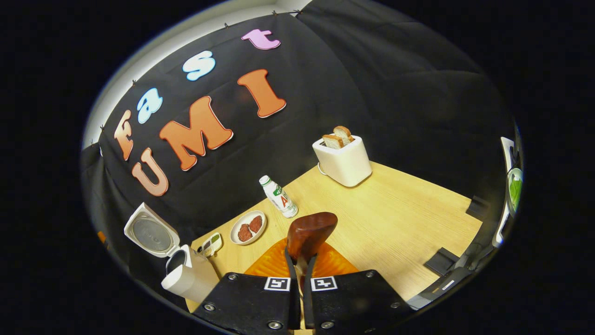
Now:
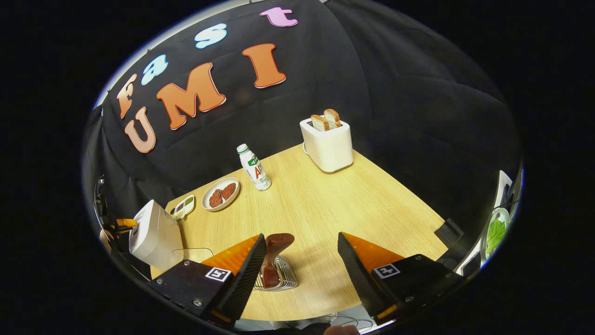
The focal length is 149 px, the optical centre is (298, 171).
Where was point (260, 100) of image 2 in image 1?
[266, 130]
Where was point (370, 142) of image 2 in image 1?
[378, 149]
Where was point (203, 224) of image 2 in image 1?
[237, 258]
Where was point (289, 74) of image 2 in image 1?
[288, 99]
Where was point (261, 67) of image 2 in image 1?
[259, 96]
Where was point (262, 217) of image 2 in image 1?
hidden
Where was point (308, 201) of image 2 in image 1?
[341, 217]
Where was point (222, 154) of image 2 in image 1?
[240, 189]
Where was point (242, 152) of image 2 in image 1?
[265, 184]
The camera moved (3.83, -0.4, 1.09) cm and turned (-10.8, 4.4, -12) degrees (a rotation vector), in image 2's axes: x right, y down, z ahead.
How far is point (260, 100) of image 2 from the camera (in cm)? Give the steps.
Match in image 1: (266, 130)
Lens distortion: too large to triangulate
Estimated depth: about 63.6 cm
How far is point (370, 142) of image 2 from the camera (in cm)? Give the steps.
Match in image 1: (378, 149)
Lens distortion: too large to triangulate
Estimated depth: about 91.7 cm
